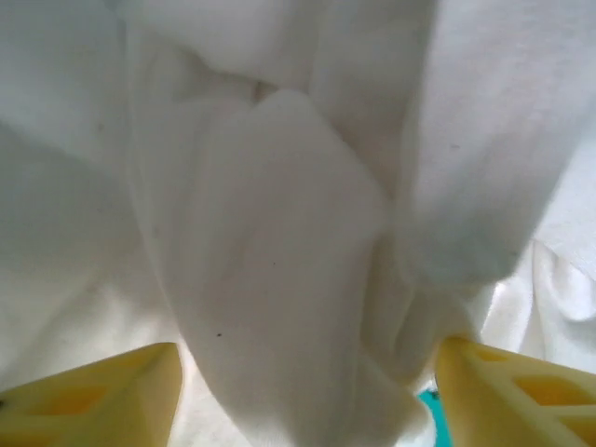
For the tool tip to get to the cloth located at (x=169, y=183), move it 3.8 centimetres left, 3.8 centimetres up and 2.5 centimetres forward.
